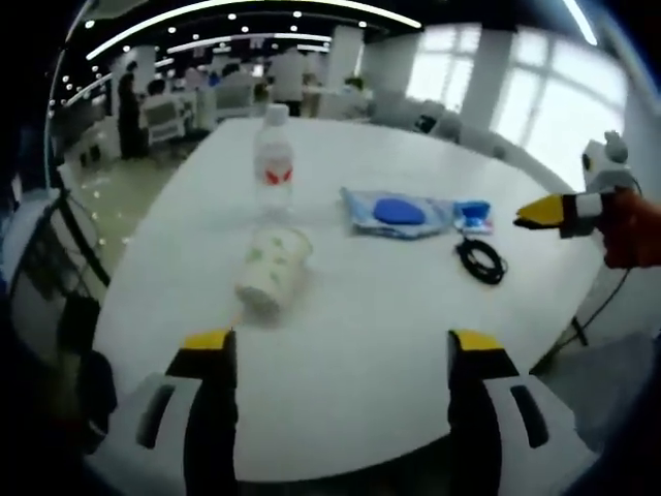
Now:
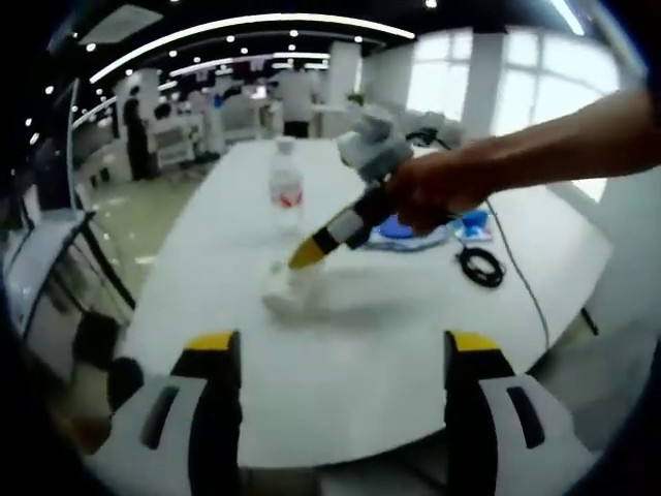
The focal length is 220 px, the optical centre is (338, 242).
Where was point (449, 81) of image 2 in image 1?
[452, 73]
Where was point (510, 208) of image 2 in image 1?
[511, 202]
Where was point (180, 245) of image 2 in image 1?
[158, 224]
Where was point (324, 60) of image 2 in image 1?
[326, 43]
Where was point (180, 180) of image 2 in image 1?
[167, 158]
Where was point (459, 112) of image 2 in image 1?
[459, 105]
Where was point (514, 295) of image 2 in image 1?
[515, 294]
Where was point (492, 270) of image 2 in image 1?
[493, 265]
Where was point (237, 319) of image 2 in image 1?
[212, 310]
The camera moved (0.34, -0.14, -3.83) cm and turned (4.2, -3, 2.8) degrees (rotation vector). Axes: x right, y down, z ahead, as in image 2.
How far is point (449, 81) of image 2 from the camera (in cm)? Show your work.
Same point in image 1: (452, 73)
Lens distortion: too large to triangulate
Depth ≈ 252.7 cm
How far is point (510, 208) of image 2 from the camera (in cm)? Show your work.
Same point in image 1: (511, 202)
Lens distortion: too large to triangulate
Depth ≈ 64.0 cm
